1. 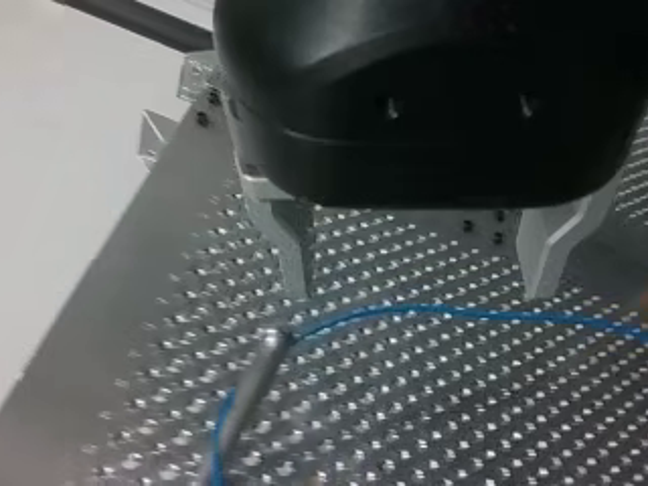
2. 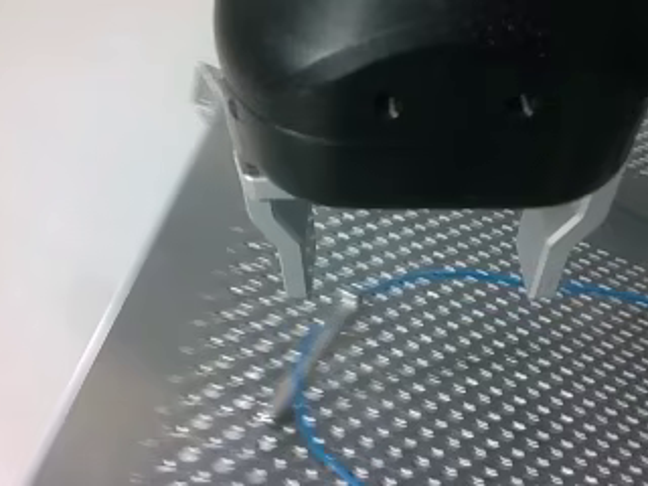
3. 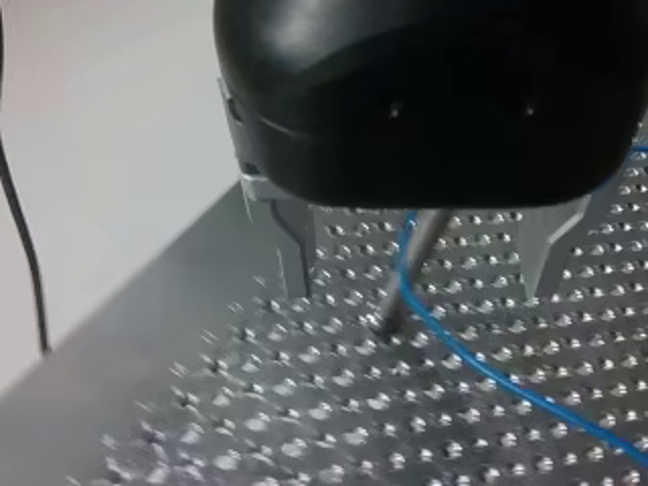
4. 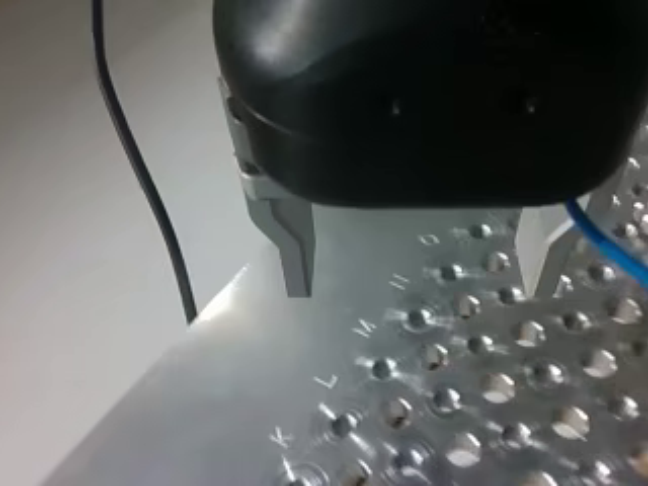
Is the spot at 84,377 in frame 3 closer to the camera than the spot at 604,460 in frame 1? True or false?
True.

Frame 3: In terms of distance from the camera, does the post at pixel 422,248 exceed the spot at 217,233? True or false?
False.

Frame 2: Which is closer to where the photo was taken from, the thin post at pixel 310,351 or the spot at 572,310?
The thin post at pixel 310,351.

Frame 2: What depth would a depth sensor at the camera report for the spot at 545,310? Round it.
20 inches.

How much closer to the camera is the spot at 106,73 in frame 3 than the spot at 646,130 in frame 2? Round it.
12 inches.

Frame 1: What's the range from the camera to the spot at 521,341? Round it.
18 inches.

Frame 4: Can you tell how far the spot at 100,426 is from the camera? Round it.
7 inches.

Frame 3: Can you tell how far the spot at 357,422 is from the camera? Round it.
11 inches.

